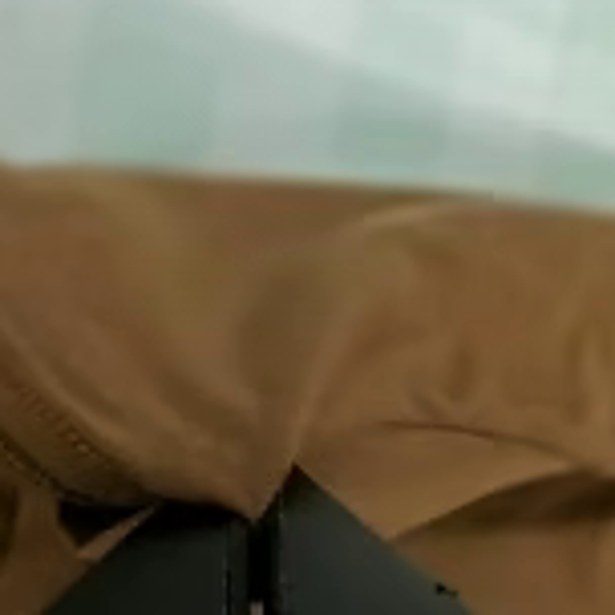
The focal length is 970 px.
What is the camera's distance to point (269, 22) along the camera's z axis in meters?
0.288

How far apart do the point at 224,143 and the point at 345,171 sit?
4.1cm

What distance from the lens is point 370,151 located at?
308 millimetres

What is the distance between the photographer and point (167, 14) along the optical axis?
0.275 m

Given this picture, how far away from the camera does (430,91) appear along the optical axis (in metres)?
0.315

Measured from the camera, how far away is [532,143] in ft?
1.100

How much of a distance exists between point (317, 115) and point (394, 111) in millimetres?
27

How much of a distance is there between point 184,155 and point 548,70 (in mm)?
133

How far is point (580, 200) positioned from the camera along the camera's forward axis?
0.345 metres

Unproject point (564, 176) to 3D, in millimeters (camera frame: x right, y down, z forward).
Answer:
(89, -46, 342)

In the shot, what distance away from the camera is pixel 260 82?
0.290 meters

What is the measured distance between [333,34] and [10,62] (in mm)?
97

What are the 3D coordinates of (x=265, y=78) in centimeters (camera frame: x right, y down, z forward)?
(-1.3, -6.8, 29.0)

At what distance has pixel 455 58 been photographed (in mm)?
317

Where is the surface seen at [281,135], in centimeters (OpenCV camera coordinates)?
(-0.8, -5.2, 29.4)

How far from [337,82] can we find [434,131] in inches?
1.50

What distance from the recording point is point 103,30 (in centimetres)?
26.8

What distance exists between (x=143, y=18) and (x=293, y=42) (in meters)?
0.046
